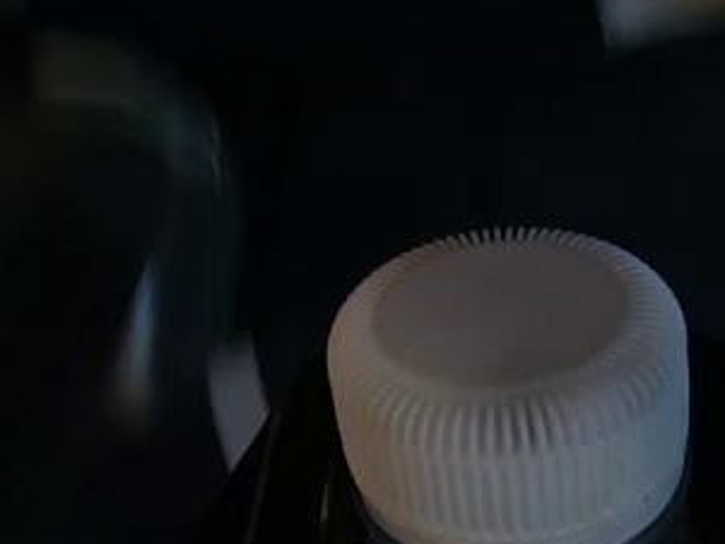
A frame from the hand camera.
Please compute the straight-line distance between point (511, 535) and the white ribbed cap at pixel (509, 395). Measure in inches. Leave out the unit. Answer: 0.4
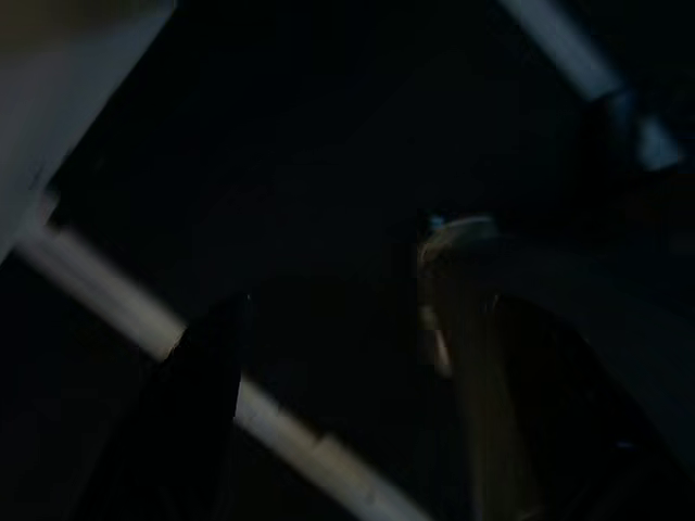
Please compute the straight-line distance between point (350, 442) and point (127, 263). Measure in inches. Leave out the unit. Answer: 14.4
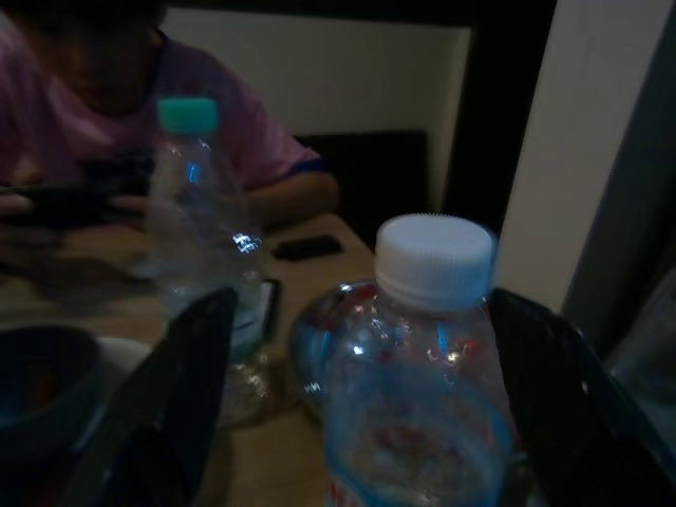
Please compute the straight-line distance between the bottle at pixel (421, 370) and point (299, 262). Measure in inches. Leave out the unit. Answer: 17.2
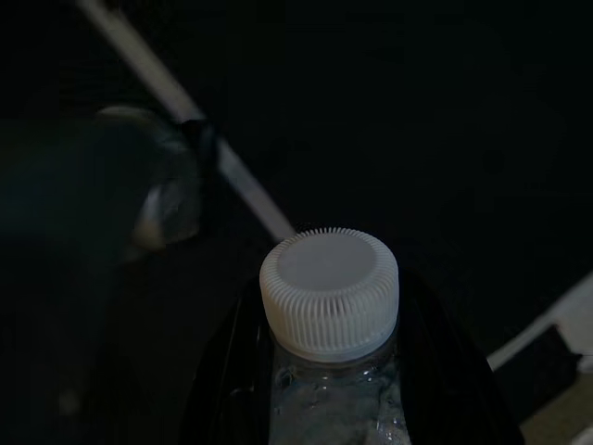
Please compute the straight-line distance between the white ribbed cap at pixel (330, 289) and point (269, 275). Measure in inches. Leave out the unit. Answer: 0.5
